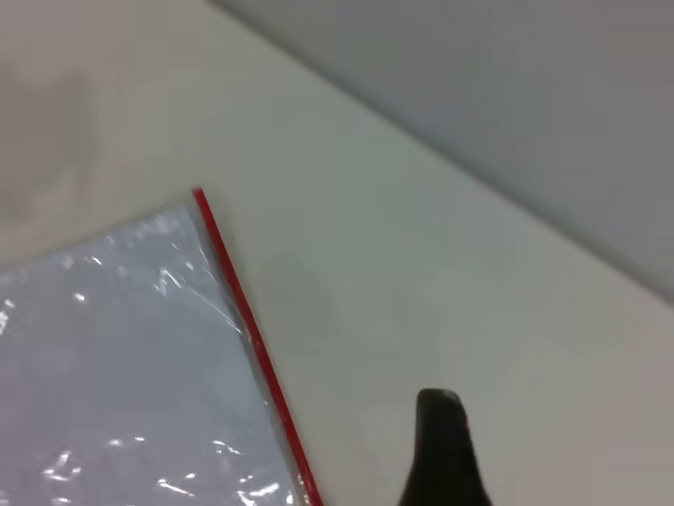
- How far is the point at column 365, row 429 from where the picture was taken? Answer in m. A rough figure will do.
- Roughly 0.54 m.
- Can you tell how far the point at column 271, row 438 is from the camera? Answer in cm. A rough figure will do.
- Roughly 53 cm.
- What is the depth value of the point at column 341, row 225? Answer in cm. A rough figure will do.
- Roughly 61 cm.
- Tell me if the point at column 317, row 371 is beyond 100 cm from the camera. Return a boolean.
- False
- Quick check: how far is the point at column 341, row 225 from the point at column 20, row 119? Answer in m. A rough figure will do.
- Roughly 0.32 m.
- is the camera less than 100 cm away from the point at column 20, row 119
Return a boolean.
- True
